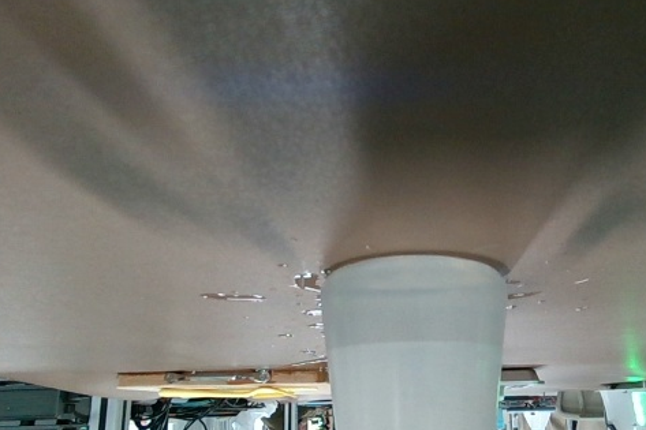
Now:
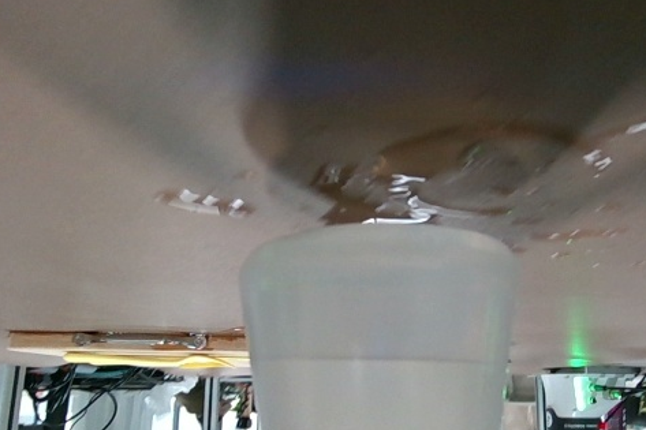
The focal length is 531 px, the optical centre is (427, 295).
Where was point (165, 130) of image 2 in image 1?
[198, 270]
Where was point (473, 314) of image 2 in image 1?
[380, 374]
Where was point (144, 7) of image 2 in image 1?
[173, 234]
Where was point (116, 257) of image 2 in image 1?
[186, 325]
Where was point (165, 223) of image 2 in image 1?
[213, 306]
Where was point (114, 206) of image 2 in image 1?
[177, 301]
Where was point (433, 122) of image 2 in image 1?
[349, 256]
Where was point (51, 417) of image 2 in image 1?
out of view
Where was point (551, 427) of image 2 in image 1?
out of view
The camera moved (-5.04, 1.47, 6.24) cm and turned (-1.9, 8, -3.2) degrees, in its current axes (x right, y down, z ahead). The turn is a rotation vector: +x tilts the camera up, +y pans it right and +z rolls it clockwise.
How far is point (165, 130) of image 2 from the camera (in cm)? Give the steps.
Same point in image 1: (198, 270)
Lens distortion: small
Without the rotation = (198, 270) rotated by (1.9, -8, 3.2) degrees = (106, 234)
Parallax in y = 234 - 130 = 104 px
Pixels from centre = 234 - 295 = -61 px
Depth = (focal length * move down - pixels from centre * move ahead) / parallax = (531 * 1.47 - (-61) * 6.24) / 104 = (780.57 - (-380.64)) / 104 = 1161.21 / 104 = 11.2 cm
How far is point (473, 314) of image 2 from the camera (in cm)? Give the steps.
Same point in image 1: (380, 374)
Lens distortion: small
Without the rotation = (380, 374) rotated by (1.9, -8, 3.2) degrees = (300, 353)
Parallax in x = 300 - 473 = -173 px
Pixels from centre = 300 - 427 = -127 px
Depth = (focal length * move right - pixels from centre * move ahead) / parallax = (531 * (-5.04) - (-127) * 6.24) / (-173) = (-2676.24 - (-792.48)) / (-173) = -1883.76 / (-173) = 10.9 cm
